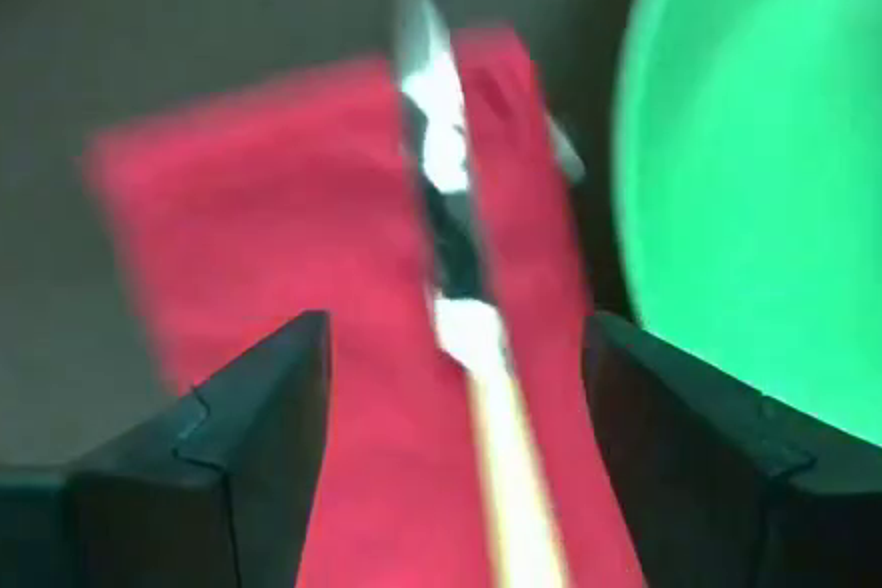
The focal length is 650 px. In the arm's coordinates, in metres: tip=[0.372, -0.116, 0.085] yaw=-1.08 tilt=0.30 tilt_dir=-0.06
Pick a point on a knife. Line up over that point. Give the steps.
Knife: pixel (451, 287)
Going straight down, the gripper lands at: (401, 278)
Offset right in the image ≈ 0.014 m
Offset up in the image ≈ -0.003 m
Image right, in the arm's axes = (cos(yaw), sin(yaw)) = (cos(-1.08), sin(-1.08)) = (0.471, -0.882)
Image up, in the arm's axes = (-sin(yaw), cos(yaw)) = (0.882, 0.471)
Move = offset right * image right + offset up * image up = 0.014 * (0.471, -0.882) + (-0.003) * (0.882, 0.471) = (0.004, -0.014) m
Target = tip + move = (0.372, -0.116) + (0.004, -0.014) = (0.376, -0.130) m
Distance to move = sqrt(0.004^2 + (-0.014)^2) = 0.015 m
Lined up before the move (within 0.02 m)? 0.015 < 0.02, so yes
